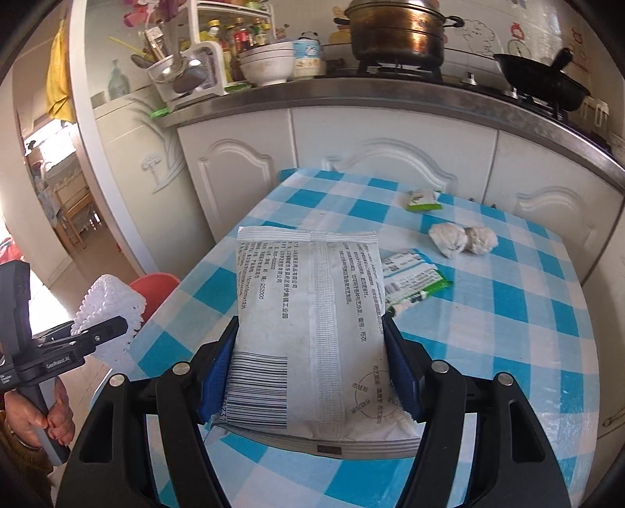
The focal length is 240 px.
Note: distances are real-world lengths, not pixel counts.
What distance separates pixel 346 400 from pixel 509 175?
18.97 inches

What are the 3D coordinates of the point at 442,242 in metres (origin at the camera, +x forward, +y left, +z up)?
(0.274, -0.162, 0.022)

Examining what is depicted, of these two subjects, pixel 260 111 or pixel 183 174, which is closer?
pixel 260 111

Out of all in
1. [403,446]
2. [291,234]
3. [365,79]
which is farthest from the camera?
[365,79]

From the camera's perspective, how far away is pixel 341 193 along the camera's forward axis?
41.9 cm

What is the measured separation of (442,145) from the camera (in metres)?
0.361

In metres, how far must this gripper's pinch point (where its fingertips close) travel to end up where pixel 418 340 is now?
0.134

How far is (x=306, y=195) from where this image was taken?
0.422 metres

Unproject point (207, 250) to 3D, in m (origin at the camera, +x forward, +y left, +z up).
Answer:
(0.949, 0.451, 0.037)

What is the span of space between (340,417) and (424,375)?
0.040 m

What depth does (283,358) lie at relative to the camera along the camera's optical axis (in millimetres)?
101

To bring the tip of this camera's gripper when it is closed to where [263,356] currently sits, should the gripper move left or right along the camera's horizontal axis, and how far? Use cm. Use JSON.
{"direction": "left", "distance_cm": 2.4}

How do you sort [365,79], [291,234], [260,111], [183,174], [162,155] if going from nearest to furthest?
1. [291,234]
2. [365,79]
3. [260,111]
4. [162,155]
5. [183,174]

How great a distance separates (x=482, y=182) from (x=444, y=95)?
0.185m

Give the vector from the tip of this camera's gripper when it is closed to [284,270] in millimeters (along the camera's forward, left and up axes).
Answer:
(3, 17, 30)

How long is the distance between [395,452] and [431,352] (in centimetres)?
13.7

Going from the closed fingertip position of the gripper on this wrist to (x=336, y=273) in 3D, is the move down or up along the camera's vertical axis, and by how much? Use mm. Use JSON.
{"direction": "up", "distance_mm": 29}

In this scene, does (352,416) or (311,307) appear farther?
(311,307)

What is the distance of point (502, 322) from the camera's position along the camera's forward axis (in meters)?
0.205

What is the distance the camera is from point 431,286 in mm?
240

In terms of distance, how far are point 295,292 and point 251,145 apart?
52.1 centimetres

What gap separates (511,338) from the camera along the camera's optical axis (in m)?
0.188

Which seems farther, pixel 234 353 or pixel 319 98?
pixel 319 98

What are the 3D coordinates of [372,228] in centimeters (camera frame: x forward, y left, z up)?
(33.9, -8.3, 4.4)

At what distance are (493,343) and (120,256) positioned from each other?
6.738 feet

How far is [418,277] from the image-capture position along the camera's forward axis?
9.90 inches

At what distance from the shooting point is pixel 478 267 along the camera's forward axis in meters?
0.268
